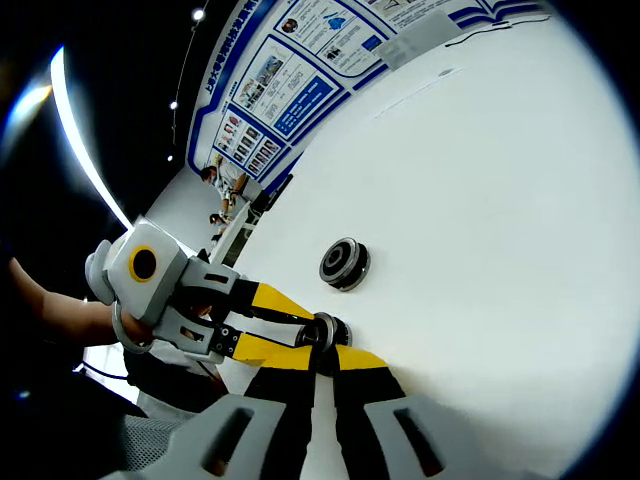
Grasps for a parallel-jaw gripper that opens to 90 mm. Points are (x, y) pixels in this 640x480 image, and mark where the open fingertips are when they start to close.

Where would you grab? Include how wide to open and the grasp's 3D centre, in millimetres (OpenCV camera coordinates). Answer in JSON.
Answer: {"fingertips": [[346, 234], [354, 307]], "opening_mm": 85, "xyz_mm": [22, 15, 178]}

